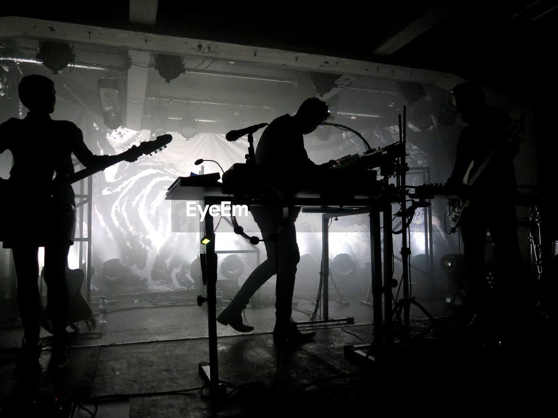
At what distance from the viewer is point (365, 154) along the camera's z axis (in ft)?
7.92

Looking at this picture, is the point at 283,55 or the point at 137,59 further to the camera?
the point at 137,59

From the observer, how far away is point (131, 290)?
7077mm

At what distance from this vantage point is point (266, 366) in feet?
7.12

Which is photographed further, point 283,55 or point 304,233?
point 304,233

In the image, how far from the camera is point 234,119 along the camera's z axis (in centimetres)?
813

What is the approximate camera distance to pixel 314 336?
9.43ft

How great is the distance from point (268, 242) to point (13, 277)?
3.32 meters

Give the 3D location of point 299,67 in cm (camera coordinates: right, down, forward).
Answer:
(26, -182, 458)

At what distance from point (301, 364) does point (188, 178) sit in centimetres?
134

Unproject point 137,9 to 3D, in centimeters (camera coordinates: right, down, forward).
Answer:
(-135, -192, 335)

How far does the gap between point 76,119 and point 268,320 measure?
229 inches

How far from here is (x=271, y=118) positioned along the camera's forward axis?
848 cm

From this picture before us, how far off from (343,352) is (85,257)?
20.4 feet

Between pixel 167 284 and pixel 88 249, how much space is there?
323 centimetres

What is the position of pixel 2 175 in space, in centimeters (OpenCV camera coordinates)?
(-444, -54, 554)

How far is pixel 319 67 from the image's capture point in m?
4.56

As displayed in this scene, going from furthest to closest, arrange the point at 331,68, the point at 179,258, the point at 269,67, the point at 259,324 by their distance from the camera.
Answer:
the point at 179,258
the point at 269,67
the point at 331,68
the point at 259,324

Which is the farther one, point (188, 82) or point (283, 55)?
point (188, 82)

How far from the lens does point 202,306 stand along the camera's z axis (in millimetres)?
5071

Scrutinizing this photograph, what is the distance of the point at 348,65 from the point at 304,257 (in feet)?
15.6

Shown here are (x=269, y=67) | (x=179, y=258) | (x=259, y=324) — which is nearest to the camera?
(x=259, y=324)

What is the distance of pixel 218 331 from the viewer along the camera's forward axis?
3239 mm
